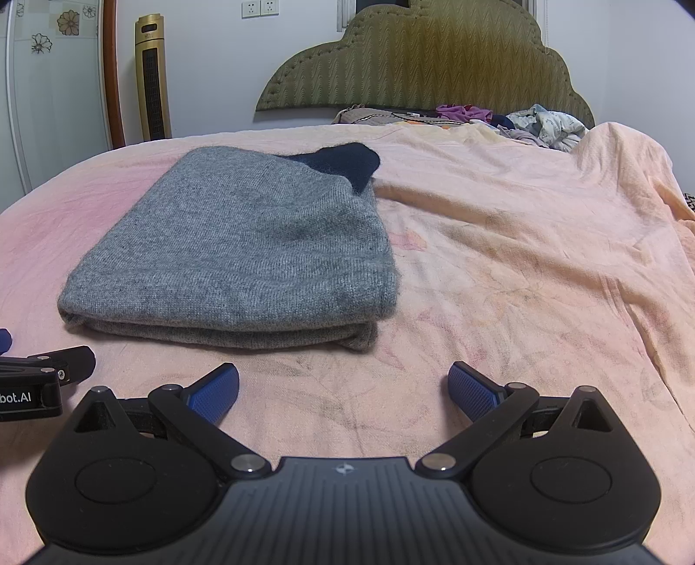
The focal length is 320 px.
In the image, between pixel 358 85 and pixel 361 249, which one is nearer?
pixel 361 249

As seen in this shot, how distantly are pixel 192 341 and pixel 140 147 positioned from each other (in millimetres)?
754

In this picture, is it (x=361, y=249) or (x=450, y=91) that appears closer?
(x=361, y=249)

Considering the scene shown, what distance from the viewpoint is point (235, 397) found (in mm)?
124

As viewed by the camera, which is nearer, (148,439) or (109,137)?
(148,439)

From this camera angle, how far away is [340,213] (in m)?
0.18

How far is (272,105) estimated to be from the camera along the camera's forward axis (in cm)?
134.2

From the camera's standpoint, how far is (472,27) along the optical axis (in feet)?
3.90

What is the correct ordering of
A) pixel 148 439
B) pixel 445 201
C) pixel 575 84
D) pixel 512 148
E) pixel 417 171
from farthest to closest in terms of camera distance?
1. pixel 575 84
2. pixel 512 148
3. pixel 417 171
4. pixel 445 201
5. pixel 148 439

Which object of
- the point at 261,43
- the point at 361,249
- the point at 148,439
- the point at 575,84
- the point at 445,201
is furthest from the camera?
the point at 575,84

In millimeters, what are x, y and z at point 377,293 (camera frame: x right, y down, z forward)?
(13, 1, 134)

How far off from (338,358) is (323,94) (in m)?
1.55

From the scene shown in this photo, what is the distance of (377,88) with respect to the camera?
136.6 cm

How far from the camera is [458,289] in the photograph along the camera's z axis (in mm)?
189

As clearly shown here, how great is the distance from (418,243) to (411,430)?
15.1 centimetres

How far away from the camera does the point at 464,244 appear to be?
23.1 centimetres

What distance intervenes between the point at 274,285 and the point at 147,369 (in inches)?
3.03

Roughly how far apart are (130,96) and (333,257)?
5.813ft

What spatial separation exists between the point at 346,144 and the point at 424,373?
0.825ft

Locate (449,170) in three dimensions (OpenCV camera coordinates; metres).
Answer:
(0.138, -0.158, 0.393)

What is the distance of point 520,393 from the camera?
0.258ft

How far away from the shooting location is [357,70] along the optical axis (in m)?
1.30

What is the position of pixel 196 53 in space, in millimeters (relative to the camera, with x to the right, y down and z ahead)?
(-711, -1133, 1119)
